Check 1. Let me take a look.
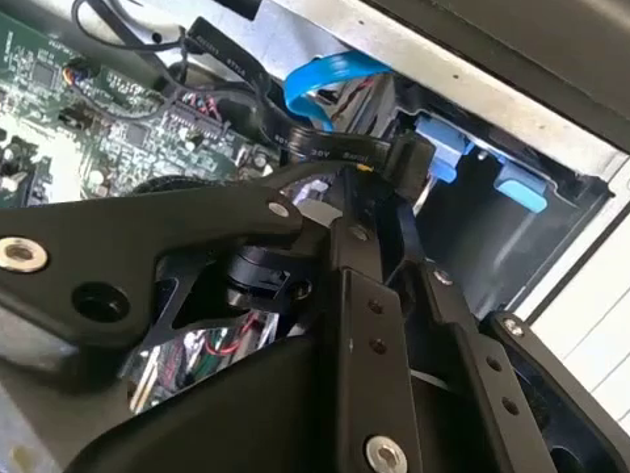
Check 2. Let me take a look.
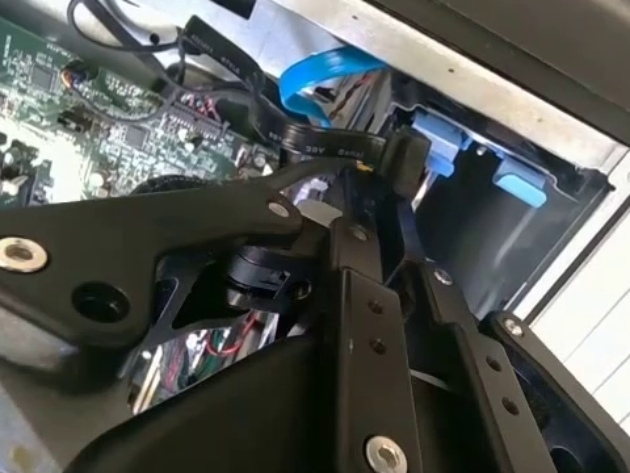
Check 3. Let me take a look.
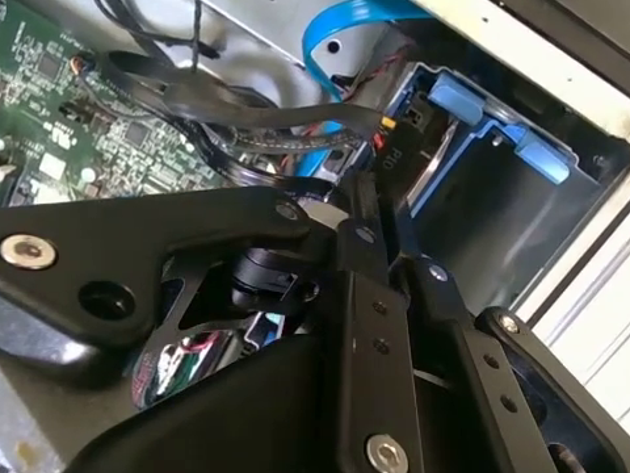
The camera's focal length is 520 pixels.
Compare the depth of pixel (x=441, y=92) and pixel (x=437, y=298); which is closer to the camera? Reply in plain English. Pixel (x=437, y=298) is in front.
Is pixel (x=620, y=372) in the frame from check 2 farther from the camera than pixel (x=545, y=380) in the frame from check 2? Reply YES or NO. YES
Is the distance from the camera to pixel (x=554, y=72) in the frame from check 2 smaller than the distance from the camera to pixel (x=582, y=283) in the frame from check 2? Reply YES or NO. YES
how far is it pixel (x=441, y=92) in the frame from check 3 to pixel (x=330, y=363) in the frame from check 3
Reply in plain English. I'd say 10 centimetres.
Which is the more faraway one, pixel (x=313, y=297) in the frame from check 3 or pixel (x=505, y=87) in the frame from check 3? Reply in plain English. Pixel (x=505, y=87) in the frame from check 3 is further.
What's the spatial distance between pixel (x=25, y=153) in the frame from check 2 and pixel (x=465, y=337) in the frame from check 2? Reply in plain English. Approximately 31 centimetres.
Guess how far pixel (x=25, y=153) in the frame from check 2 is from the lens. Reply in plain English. It's roughly 33 centimetres from the lens.
